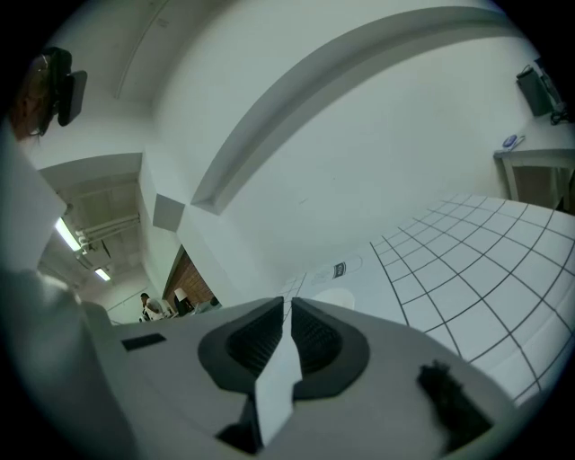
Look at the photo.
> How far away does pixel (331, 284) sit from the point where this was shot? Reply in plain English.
The estimated depth of pixel (331, 284) from the camera is 0.380 meters.
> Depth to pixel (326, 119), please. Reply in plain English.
In this image, the depth of pixel (326, 119) is roughly 0.423 meters.
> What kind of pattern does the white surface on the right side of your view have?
It has a grid of dark lines that makes it look tiled.
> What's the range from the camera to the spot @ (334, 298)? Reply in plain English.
The estimated depth of the spot @ (334, 298) from the camera is 0.310 meters.
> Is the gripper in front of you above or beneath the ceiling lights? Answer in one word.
Beneath
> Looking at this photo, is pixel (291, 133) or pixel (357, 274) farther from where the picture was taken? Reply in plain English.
Of pixel (291, 133) and pixel (357, 274), the more distant from the viewpoint is pixel (291, 133).
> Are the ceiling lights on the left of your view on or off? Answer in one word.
On
